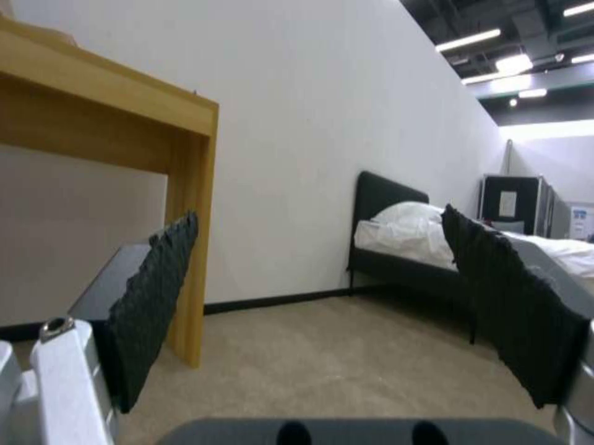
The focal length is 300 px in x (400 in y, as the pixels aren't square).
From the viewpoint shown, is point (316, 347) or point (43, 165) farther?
point (316, 347)

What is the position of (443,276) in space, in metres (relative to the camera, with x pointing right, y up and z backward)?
(1.002, -0.274, -2.071)

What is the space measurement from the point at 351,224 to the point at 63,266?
197.7cm

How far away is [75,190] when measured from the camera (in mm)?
1280

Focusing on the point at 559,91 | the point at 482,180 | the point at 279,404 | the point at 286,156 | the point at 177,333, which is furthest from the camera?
the point at 559,91

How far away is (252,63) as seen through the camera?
1.816 metres

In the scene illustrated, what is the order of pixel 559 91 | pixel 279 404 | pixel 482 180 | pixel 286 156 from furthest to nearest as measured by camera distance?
pixel 559 91 > pixel 482 180 > pixel 286 156 > pixel 279 404

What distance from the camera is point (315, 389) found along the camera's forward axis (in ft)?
3.831

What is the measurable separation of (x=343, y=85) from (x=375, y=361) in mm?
1603

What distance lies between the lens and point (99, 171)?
4.371 ft

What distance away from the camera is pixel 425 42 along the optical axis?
3.228m

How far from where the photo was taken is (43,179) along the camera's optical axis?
1204 millimetres

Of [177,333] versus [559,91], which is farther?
[559,91]

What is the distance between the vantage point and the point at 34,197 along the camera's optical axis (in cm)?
119.1

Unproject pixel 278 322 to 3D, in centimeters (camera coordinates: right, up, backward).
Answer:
(-11.3, -44.1, -180.1)

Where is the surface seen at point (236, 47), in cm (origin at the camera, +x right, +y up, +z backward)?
(-34.8, 75.8, -173.7)

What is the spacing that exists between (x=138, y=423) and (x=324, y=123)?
72.72 inches

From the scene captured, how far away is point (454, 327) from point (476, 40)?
20.341 ft

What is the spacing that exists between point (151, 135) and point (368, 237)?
1742 millimetres

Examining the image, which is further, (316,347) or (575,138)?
(575,138)

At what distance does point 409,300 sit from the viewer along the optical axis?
2846 millimetres

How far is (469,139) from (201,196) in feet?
14.467

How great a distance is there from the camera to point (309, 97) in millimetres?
2148
